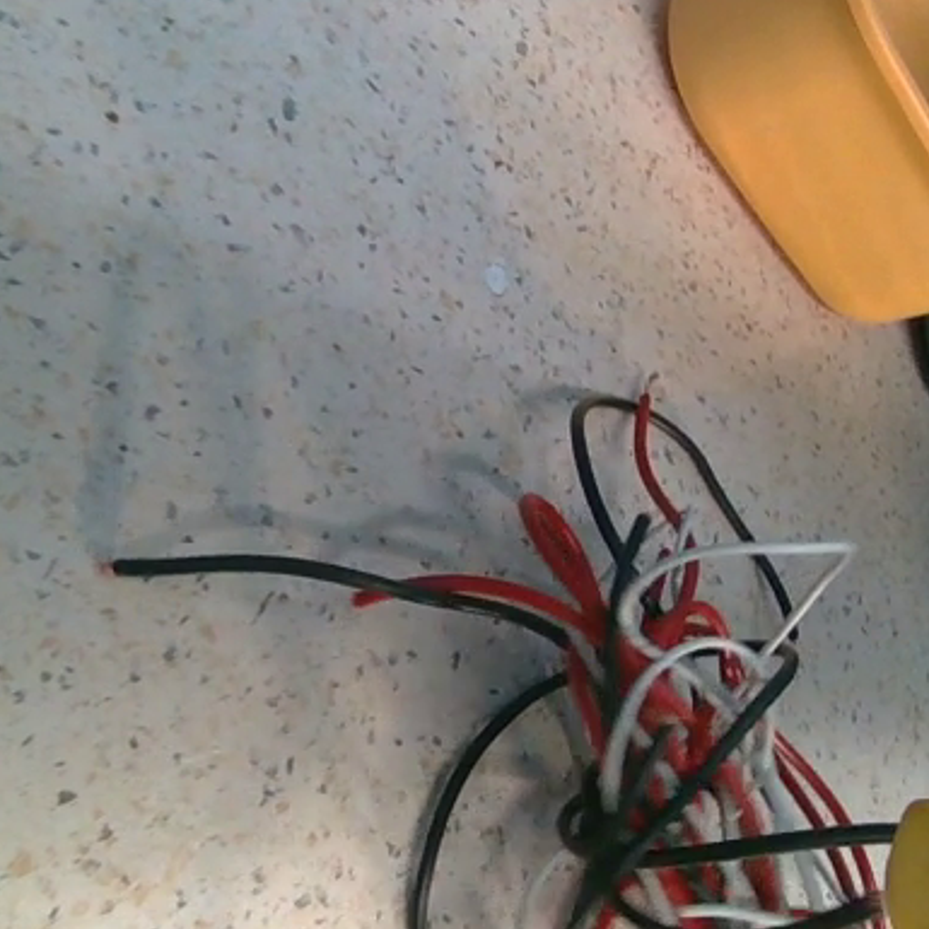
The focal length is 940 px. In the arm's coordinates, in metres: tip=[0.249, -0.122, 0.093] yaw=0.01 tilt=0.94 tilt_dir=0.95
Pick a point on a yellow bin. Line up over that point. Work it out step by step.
Yellow bin: pixel (886, 83)
Spot straight below the gripper: (111, 798)
Gap right in the image: about 0.167 m
Gap up in the image: about 0.176 m
Image right, in the arm's axes = (cos(yaw), sin(yaw)) = (cos(0.01), sin(0.01)) = (1.000, 0.010)
Image up, in the arm's axes = (-sin(yaw), cos(yaw)) = (-0.010, 1.000)
Move = gap right * image right + gap up * image up = 0.167 * (1.000, 0.010) + 0.176 * (-0.010, 1.000) = (0.165, 0.178) m
Goal = tip + move = (0.249, -0.122) + (0.165, 0.178) = (0.414, 0.056) m
Length of the move = sqrt(0.165^2 + 0.178^2) = 0.243 m
Lined up before moving (within 0.02 m)? 0.243 >= 0.02, so no
